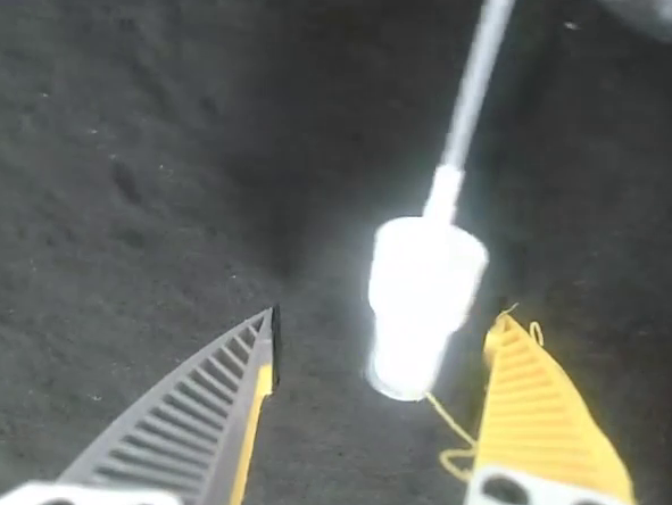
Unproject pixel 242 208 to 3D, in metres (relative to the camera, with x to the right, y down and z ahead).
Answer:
(-0.025, -0.012, 0.140)

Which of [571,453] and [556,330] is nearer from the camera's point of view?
[571,453]

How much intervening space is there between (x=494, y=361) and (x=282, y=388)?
2.82 inches

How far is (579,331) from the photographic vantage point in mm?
139

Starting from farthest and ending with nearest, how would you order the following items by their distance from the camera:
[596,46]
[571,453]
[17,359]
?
[17,359]
[596,46]
[571,453]

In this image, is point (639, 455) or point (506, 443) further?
point (639, 455)

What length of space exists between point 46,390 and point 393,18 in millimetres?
157

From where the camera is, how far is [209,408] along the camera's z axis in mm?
95

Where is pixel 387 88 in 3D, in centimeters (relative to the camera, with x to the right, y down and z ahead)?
(1.2, -4.0, 12.5)

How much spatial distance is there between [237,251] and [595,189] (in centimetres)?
9.4

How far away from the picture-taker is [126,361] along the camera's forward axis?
16.3cm

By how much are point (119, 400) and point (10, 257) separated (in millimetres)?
56

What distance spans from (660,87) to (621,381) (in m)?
0.08

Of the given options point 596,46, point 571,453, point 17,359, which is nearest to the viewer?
point 571,453

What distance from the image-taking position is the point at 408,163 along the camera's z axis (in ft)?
0.43

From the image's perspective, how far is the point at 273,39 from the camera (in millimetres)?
125

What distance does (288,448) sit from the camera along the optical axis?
16.6 centimetres

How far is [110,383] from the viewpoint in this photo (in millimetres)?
167

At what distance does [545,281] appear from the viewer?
0.14 m

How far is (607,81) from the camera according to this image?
0.387ft

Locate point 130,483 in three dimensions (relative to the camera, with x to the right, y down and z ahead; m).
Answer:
(-0.031, 0.034, 0.077)

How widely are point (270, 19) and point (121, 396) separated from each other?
12.3 centimetres
